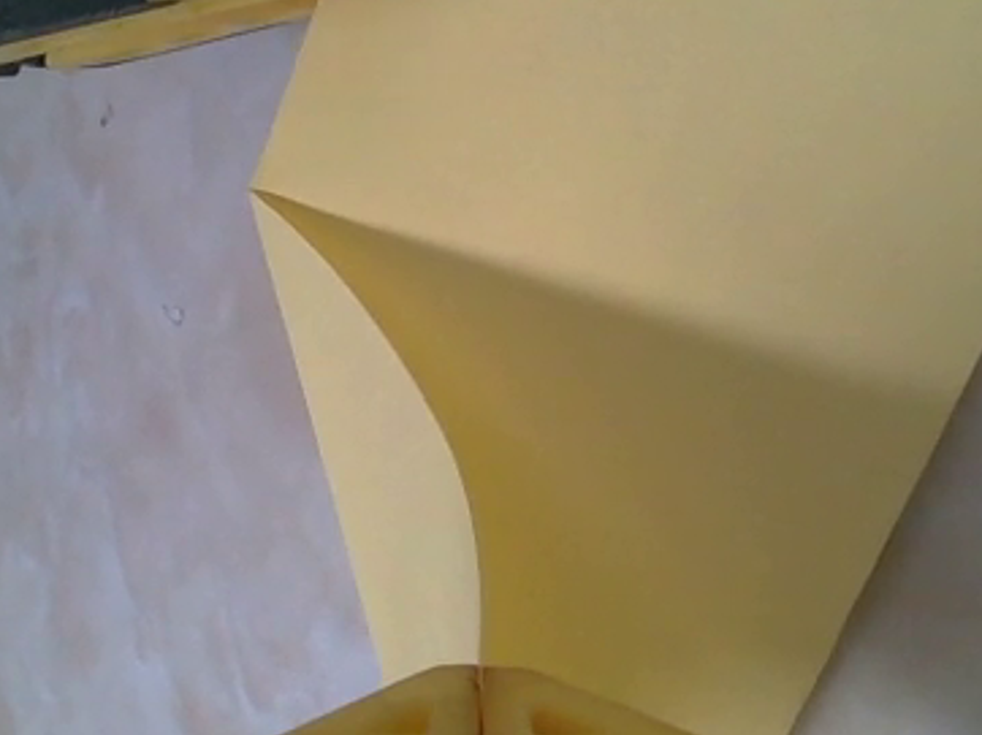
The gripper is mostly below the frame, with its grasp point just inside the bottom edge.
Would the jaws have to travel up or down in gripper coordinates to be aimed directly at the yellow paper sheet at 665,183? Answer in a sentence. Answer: In the gripper's own frame, the vertical direction toward the yellow paper sheet at 665,183 is up.
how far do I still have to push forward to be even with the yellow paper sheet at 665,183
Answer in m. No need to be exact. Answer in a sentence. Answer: In the gripper's forward direction, the gap from the tips to the yellow paper sheet at 665,183 measures 0.06 m.
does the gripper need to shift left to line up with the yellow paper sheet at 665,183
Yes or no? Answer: No.
